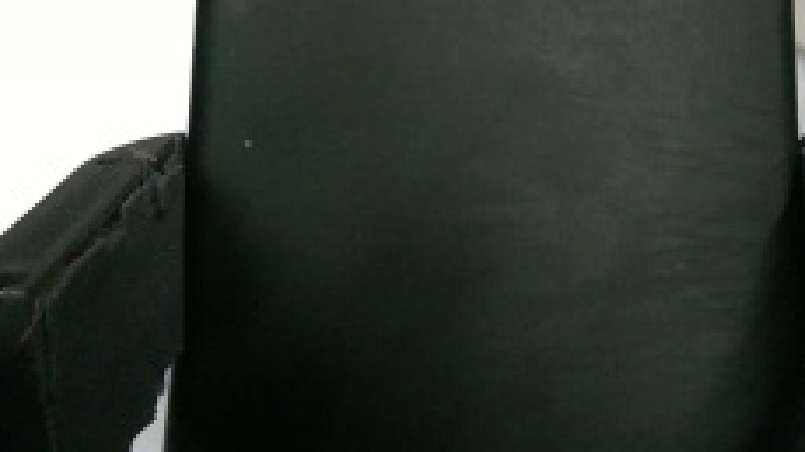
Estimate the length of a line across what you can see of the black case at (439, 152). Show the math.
Physical span ≈ 7.1 cm
Edge pixels: (191, 154), (793, 150)
Apparent span = √((793 − 191)² + (154 − 150)²) = 602 px
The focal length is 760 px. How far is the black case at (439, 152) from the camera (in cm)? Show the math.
Depth = focal length × physical span ÷ apparent span = 760 × 7.1 ÷ 602 = 9.0 cm
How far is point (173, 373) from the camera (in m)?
0.089
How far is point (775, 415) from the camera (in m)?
0.084
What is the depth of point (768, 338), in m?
0.085
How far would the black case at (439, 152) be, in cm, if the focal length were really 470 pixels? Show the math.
Depth = focal length × physical span ÷ apparent span = 470 × 7.1 ÷ 602 = 5.5 cm
